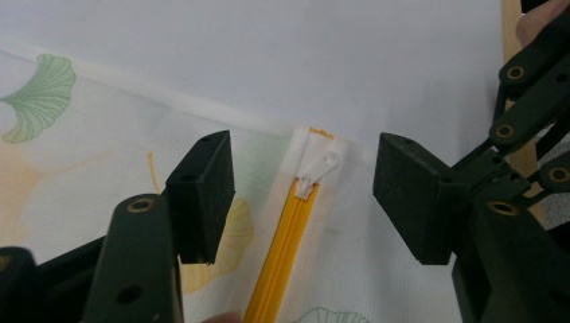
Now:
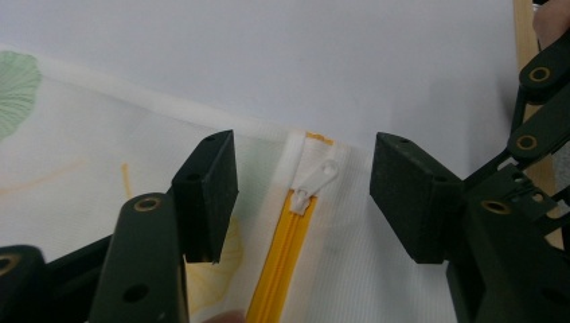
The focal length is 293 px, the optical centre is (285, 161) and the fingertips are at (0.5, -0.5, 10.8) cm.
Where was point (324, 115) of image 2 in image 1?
[326, 113]
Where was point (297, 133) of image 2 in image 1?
[302, 129]
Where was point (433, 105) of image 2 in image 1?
[427, 106]
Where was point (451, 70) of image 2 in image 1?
[443, 74]
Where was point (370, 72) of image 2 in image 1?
[369, 75]
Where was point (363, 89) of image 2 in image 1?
[363, 91]
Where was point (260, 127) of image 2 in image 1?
[268, 123]
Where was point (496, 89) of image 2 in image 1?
[485, 92]
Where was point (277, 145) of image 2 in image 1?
[284, 139]
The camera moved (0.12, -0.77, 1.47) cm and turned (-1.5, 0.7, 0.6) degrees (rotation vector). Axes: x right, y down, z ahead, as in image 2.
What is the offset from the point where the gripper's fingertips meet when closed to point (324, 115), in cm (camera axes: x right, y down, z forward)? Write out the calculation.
In image 1: (326, 113)
Lens distortion: small
Without the rotation = (326, 113) rotated by (1.5, -0.7, -0.6) degrees = (322, 105)
Disparity in y = 105 - 115 = -10 px
Pixels from centre = 105 - 161 = -56 px
Depth = (focal length * move down - pixels from centre * move ahead) / disparity = (293 * (-0.77) - (-56) * 1.47) / (-10) = (-225.61 - (-82.32)) / (-10) = -143.29 / (-10) = 14.3 cm
Right of the camera = (x - centre x) * depth / focal length = (324 - 285) * 14.3 / 293 = 1.9 cm
Down from the camera = (y - centre y) * depth / focal length = (115 - 161) * 14.3 / 293 = -2.2 cm
Offset = (right, down, depth) - fingertips = (1.9, -2.2, 14.3) - (0.5, -0.5, 10.8) = (1.4, -1.7, 3.5) cm
Is that point where the fingertips would close? no
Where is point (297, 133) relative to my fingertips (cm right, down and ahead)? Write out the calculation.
In image 1: (302, 129)
Lens distortion: small
Without the rotation = (302, 129) rotated by (1.5, -0.7, -0.6) degrees = (298, 121)
Disparity in y = 121 - 133 = -12 px
Pixels from centre = 121 - 161 = -40 px
Depth = (focal length * move down - pixels from centre * move ahead) / disparity = (293 * (-0.77) - (-40) * 1.47) / (-12) = (-225.61 - (-58.8)) / (-12) = -166.81 / (-12) = 13.9 cm
Right of the camera = (x - centre x) * depth / focal length = (297 - 285) * 13.9 / 293 = 0.6 cm
Down from the camera = (y - centre y) * depth / focal length = (133 - 161) * 13.9 / 293 = -1.3 cm
Offset = (right, down, depth) - fingertips = (0.6, -1.3, 13.9) - (0.5, -0.5, 10.8) = (0.1, -0.8, 3.1) cm
Is that point where the fingertips would close? no
